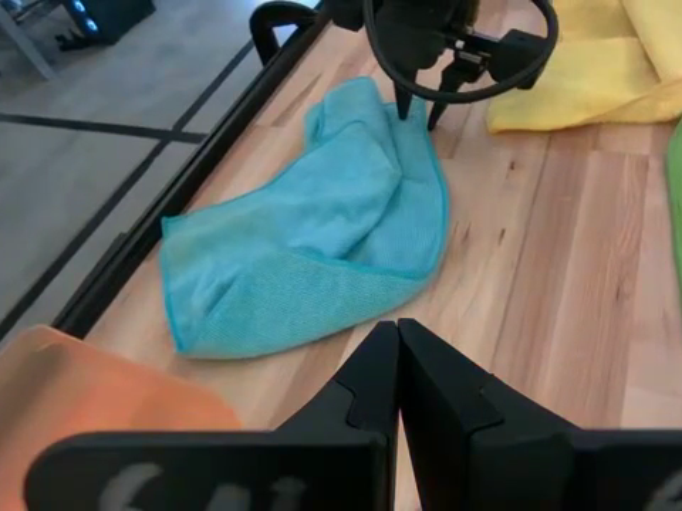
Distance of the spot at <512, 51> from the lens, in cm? 35.9 centimeters.
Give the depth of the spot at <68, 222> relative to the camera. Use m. 1.953 meters.
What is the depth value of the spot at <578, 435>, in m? 0.035 meters.
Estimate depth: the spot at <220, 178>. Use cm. 48.6 centimeters.
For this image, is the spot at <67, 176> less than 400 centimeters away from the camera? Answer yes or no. Yes.
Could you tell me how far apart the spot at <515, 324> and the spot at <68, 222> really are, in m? 2.083 meters.
